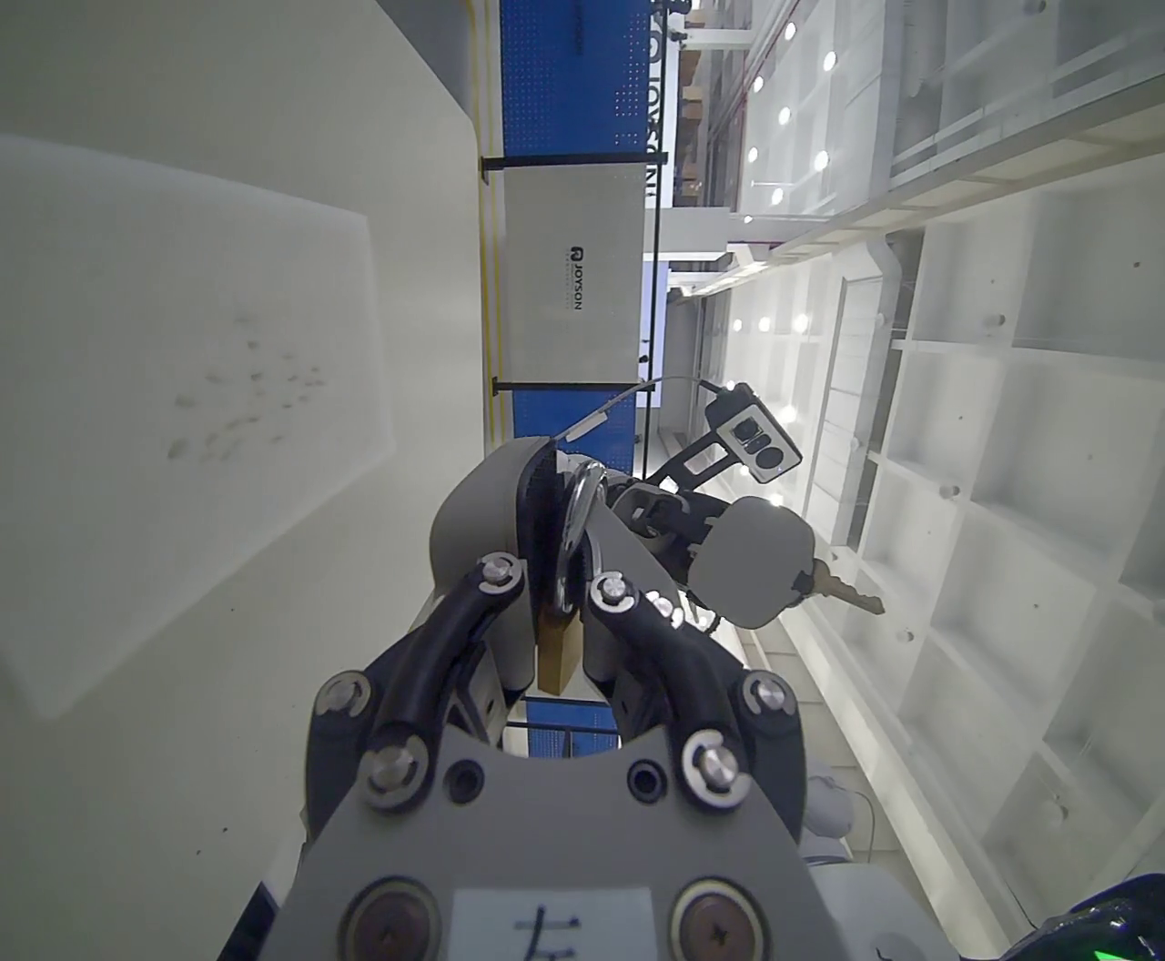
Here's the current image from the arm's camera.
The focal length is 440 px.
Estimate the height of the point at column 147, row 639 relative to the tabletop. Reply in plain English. Measured up from the tabletop, the point at column 147, row 639 is at 0.000 meters.
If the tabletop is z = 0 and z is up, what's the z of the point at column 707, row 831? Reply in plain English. Measured up from the tabletop, the point at column 707, row 831 is at 0.215 meters.
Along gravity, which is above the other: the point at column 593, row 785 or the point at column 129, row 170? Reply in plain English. The one that's higher is the point at column 593, row 785.
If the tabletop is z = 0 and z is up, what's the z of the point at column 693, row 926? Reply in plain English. Measured up from the tabletop, the point at column 693, row 926 is at 0.212 meters.
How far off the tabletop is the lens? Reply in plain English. The camera is 0.196 meters above the tabletop.
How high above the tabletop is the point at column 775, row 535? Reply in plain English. The point at column 775, row 535 is 0.278 meters above the tabletop.
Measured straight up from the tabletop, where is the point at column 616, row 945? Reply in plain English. Measured up from the tabletop, the point at column 616, row 945 is at 0.203 meters.
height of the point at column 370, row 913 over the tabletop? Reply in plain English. Measured up from the tabletop, the point at column 370, row 913 is at 0.175 meters.
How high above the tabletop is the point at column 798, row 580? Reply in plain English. Measured up from the tabletop, the point at column 798, row 580 is at 0.286 meters.
